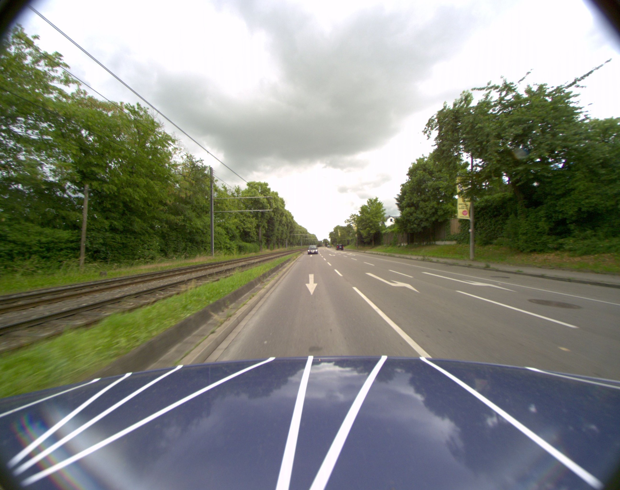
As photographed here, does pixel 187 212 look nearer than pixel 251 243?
Yes

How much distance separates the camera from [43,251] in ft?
36.4

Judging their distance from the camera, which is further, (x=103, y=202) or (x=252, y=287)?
(x=103, y=202)

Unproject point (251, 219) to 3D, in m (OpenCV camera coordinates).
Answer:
(-11.19, -5.20, 40.42)

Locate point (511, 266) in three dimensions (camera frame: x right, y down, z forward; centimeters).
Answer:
(1242, 121, 1350)

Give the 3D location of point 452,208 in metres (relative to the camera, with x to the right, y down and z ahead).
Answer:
(16.66, -4.62, 25.67)

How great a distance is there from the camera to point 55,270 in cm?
1190

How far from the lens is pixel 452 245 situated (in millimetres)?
24257

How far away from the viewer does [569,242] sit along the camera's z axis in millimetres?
12696

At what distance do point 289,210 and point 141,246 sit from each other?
203 feet

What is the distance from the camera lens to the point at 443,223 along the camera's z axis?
2727 centimetres

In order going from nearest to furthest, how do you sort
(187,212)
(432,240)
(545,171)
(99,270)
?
1. (545,171)
2. (99,270)
3. (187,212)
4. (432,240)

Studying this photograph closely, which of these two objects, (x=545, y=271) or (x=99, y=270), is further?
(x=99, y=270)

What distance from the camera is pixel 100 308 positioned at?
6.33m

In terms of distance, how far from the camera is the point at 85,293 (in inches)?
353

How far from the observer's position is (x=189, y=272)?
1601cm

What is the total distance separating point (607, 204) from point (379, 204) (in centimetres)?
4227

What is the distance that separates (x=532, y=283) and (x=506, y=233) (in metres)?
9.59

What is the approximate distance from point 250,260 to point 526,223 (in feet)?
82.5

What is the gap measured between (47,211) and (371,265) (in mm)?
19612

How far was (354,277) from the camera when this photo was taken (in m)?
10.5

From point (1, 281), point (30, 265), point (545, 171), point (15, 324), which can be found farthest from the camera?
point (545, 171)

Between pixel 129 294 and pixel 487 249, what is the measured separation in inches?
972
